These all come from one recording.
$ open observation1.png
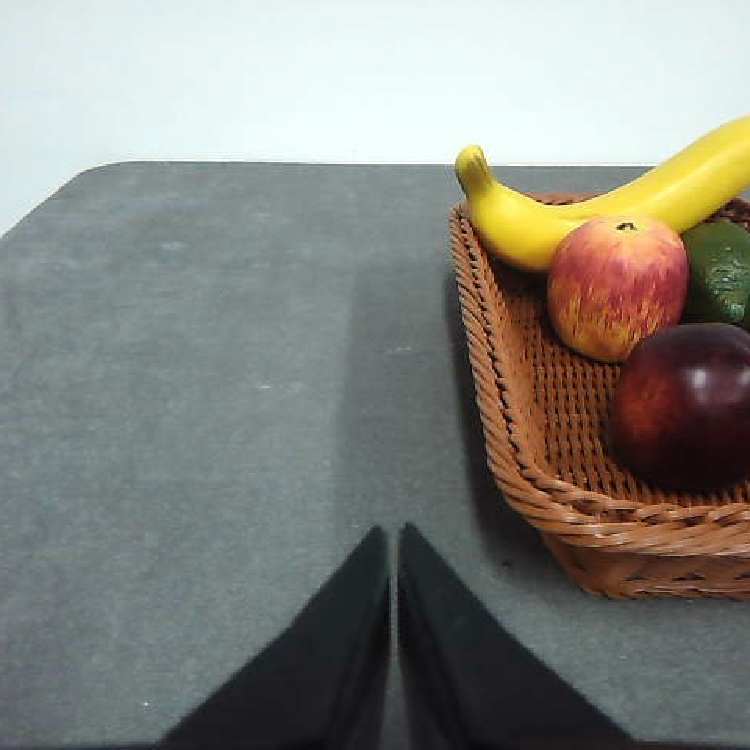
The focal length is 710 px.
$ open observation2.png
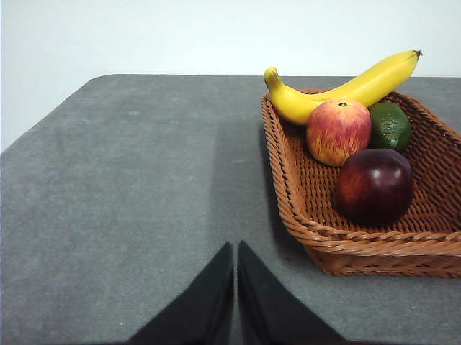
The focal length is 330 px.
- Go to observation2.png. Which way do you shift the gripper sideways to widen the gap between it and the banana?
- Left
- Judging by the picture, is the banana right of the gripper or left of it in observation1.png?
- Right
